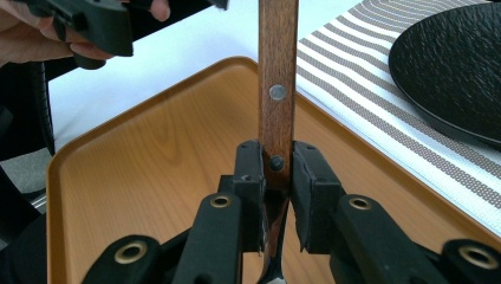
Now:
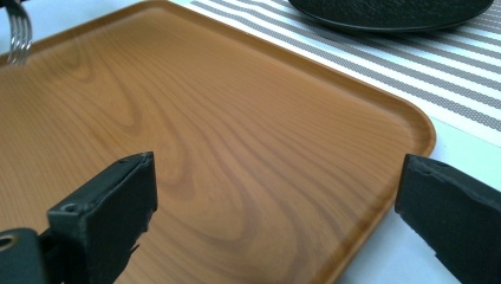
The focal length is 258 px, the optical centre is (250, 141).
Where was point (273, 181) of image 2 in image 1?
out of view
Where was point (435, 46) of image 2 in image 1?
out of view
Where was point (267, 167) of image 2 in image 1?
out of view
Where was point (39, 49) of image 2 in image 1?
[134, 114]
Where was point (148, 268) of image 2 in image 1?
out of view
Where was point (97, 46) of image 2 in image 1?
[183, 115]
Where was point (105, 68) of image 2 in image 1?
[191, 147]
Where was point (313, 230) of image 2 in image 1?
out of view
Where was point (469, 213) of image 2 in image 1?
on the gripper
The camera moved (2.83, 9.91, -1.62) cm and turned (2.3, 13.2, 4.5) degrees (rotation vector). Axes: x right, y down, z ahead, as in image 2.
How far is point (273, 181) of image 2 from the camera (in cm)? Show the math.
Match in image 1: out of view, so can't triangulate
Depth by eye ≈ 15.7 cm
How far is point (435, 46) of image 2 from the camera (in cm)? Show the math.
Match in image 1: out of view, so can't triangulate
Depth by eye ≈ 24.2 cm
